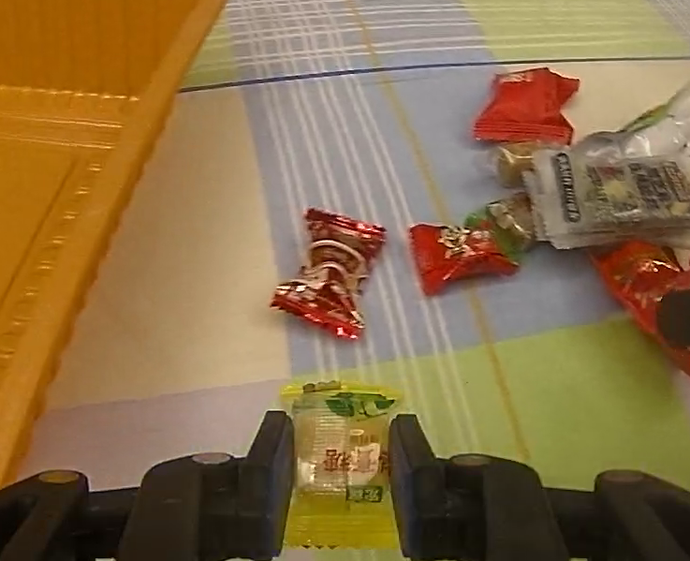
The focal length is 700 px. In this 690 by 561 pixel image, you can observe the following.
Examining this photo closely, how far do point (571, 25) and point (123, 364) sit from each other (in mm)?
343

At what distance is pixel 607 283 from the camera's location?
0.269 meters

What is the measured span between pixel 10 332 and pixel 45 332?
89 millimetres

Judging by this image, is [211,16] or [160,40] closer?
[211,16]

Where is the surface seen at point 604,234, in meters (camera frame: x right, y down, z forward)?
(0.107, -0.019, 0.274)

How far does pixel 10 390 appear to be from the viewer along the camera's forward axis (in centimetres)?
16.8

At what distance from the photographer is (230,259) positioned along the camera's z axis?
0.284 meters

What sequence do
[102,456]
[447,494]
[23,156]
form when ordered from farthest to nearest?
1. [23,156]
2. [102,456]
3. [447,494]

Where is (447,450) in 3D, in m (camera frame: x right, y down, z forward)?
(0.036, 0.060, 0.238)

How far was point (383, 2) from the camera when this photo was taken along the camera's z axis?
41.1cm

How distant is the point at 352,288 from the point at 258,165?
8.6 centimetres

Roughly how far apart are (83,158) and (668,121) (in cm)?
29.2

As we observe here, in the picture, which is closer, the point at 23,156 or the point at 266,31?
the point at 23,156

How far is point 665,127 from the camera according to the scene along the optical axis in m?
0.319

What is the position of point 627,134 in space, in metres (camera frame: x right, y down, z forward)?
(0.135, -0.069, 0.308)

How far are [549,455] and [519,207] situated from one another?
0.355ft

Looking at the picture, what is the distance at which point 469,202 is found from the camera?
313 mm

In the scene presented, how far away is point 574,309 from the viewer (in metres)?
0.279

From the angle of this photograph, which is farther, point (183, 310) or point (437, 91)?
point (437, 91)

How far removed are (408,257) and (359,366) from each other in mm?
58

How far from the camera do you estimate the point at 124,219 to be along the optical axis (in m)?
0.294

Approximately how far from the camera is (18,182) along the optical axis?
304 mm

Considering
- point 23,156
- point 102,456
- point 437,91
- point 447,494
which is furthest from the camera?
point 437,91
